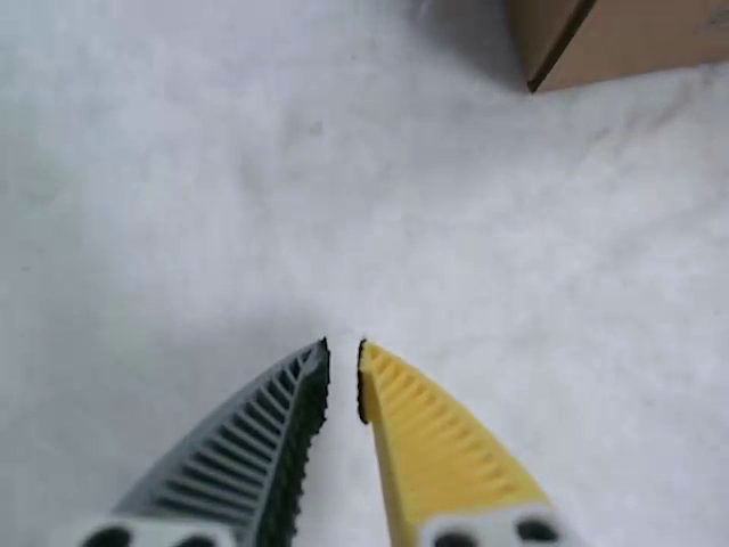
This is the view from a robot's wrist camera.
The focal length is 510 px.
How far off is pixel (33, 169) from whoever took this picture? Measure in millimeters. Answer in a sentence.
The estimated depth of pixel (33, 169) from the camera is 177 millimeters.
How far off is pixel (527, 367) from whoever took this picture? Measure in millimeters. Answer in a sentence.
The estimated depth of pixel (527, 367) from the camera is 165 millimeters.
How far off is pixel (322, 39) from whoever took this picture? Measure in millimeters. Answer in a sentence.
The estimated depth of pixel (322, 39) from the camera is 184 millimeters.
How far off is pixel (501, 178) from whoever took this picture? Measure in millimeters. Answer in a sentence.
The estimated depth of pixel (501, 178) from the camera is 175 millimeters.
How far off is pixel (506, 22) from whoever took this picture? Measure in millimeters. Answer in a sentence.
The estimated depth of pixel (506, 22) from the camera is 181 millimeters.
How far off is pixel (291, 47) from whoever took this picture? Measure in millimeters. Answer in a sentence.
The estimated depth of pixel (291, 47) from the camera is 184 millimeters.
